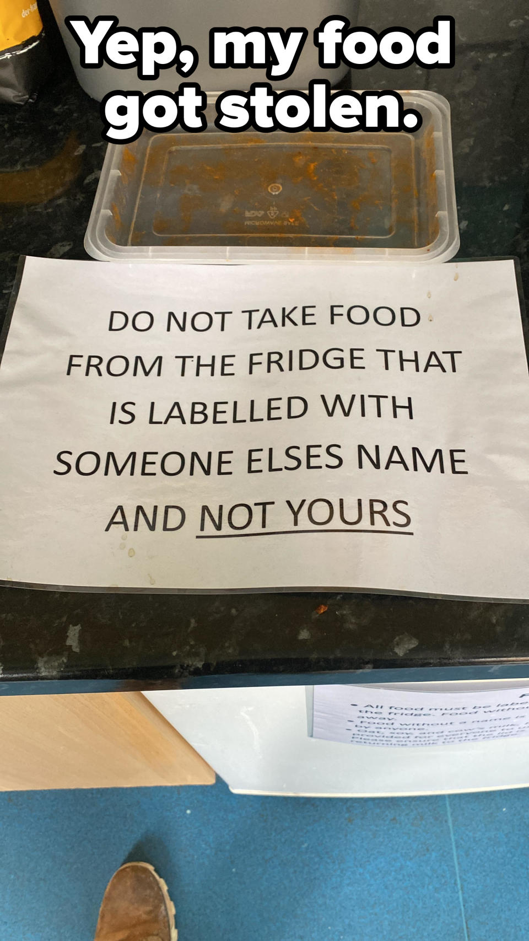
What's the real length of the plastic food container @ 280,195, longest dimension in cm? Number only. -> 21.0
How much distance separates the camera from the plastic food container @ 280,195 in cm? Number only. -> 47.1
